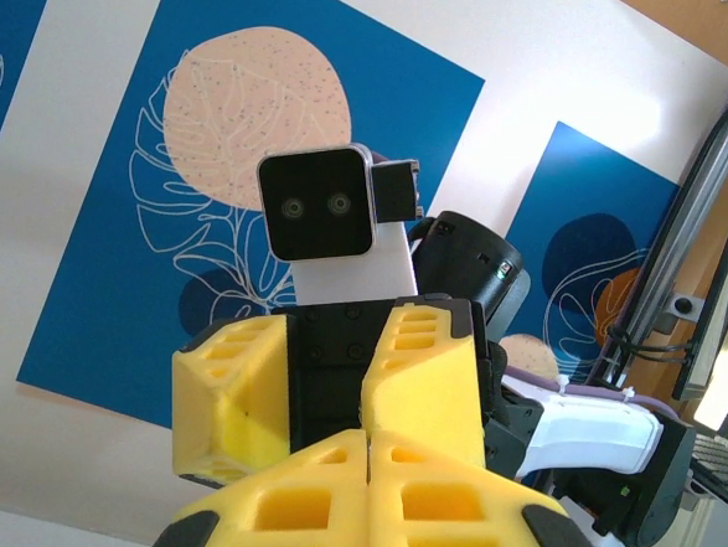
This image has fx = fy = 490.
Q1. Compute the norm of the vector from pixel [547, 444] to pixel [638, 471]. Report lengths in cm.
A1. 13.1

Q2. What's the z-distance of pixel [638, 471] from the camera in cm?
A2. 40.8

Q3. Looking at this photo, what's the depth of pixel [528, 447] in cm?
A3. 32.5

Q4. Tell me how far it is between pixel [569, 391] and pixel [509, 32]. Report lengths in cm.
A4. 50.9

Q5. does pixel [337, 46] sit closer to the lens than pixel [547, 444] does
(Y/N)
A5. N.

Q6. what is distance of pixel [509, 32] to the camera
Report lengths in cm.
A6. 66.6

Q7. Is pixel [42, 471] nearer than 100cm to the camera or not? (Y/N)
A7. Y.

